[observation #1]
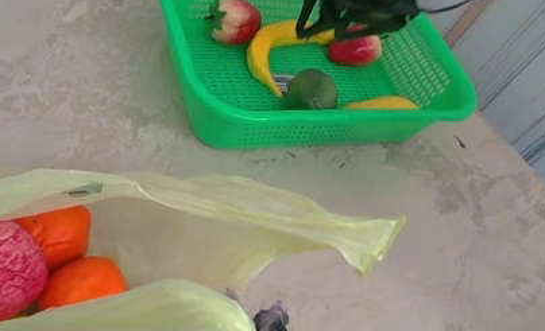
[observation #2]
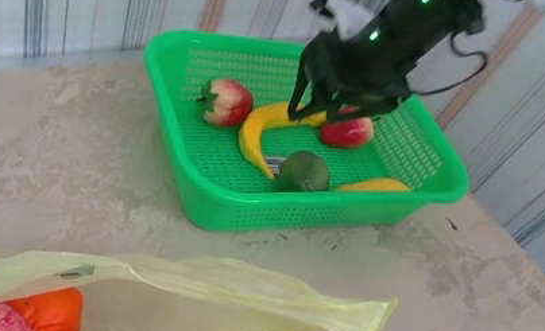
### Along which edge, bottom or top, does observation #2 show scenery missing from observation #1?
top

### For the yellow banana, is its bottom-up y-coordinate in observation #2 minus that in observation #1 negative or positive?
negative

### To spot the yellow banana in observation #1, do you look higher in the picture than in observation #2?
yes

